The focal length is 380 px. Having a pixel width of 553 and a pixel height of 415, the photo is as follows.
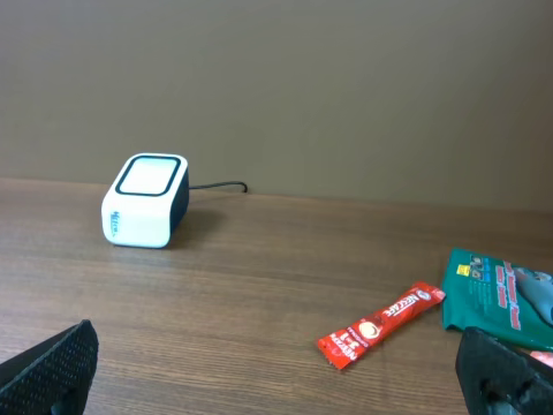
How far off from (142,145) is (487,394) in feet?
2.06

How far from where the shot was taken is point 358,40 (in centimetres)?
52.7

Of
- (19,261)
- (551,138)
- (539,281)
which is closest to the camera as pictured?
(539,281)

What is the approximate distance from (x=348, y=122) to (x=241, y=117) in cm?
16.9

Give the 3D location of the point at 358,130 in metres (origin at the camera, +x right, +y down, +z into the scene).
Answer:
(0.129, -0.120, 0.585)

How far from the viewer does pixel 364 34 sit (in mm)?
522

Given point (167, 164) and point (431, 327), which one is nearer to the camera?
point (431, 327)

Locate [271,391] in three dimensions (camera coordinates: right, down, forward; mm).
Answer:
(-4, 146, 296)

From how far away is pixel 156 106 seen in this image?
59.8 cm

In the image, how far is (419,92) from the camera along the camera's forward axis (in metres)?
0.55

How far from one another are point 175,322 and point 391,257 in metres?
0.27

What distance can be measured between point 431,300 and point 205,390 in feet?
0.78

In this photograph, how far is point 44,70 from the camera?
58.8 cm

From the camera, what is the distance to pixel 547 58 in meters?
0.52

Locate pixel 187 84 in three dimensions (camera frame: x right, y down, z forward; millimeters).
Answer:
(-138, -190, 578)

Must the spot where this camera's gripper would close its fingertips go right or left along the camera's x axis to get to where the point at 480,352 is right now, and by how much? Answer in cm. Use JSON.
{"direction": "right", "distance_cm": 4.6}

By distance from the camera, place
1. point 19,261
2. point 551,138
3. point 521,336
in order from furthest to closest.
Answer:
point 551,138 > point 19,261 > point 521,336

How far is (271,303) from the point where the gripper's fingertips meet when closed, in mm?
304

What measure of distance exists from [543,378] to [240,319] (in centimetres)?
32.2

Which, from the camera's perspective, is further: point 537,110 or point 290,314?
point 537,110

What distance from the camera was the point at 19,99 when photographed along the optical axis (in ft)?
2.01

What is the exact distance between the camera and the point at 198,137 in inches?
24.18

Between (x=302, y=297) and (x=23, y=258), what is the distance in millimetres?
340

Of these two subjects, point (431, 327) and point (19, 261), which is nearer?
point (431, 327)

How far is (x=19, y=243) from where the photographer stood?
480 millimetres

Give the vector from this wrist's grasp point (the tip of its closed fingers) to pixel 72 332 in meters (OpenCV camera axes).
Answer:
(-0.047, -0.006, -0.010)

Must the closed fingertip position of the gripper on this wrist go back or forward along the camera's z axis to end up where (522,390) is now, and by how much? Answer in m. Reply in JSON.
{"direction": "back", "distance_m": 0.024}
